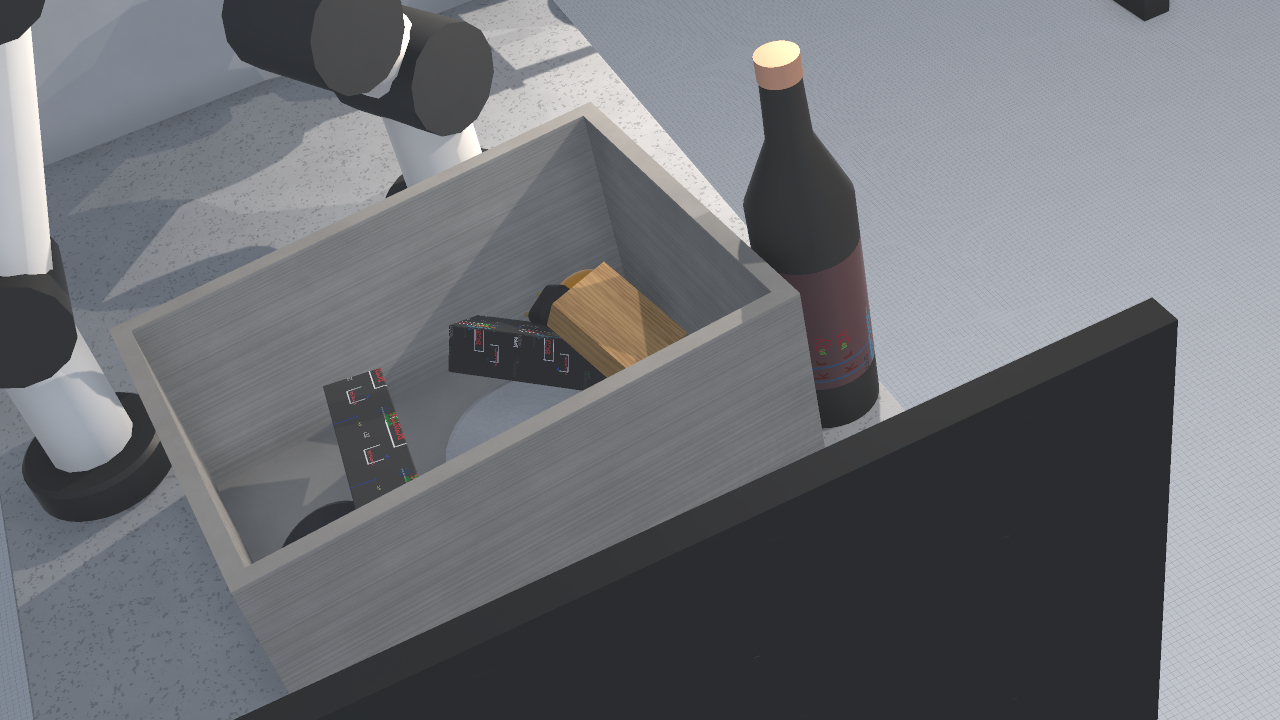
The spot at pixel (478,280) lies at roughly 1.264 m from the camera.
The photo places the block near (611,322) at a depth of 1.105 m.
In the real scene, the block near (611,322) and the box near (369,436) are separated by 0.185 m, point to point.
